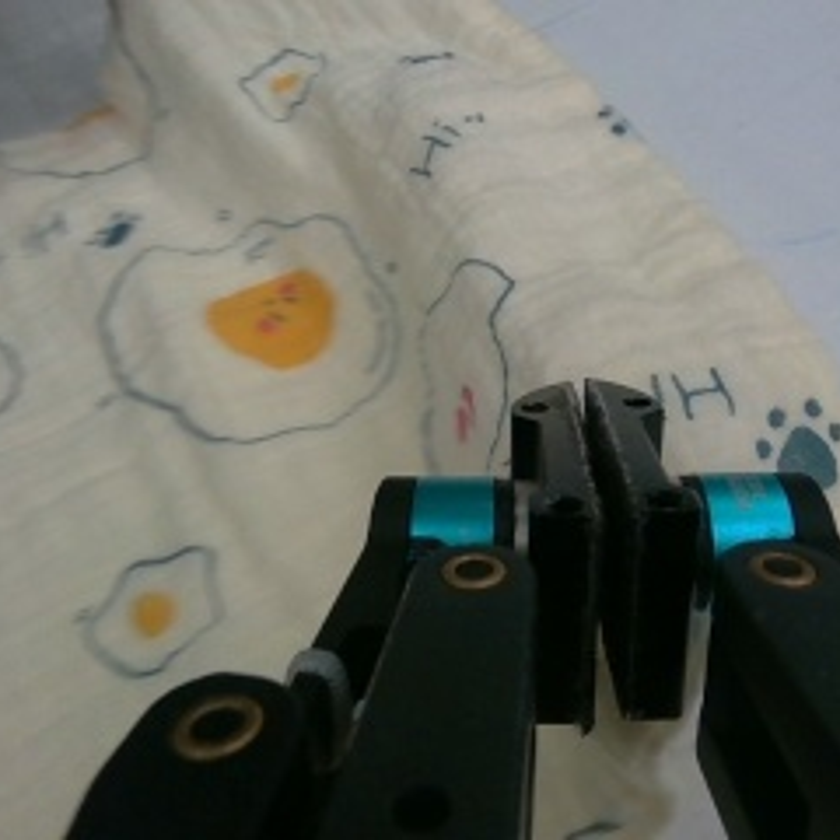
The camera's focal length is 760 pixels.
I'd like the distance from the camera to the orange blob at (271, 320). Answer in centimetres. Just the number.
20.5

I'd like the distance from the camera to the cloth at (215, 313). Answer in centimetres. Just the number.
20.8

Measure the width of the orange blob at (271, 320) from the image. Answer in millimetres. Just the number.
30

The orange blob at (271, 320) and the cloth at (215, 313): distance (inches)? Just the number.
0.7

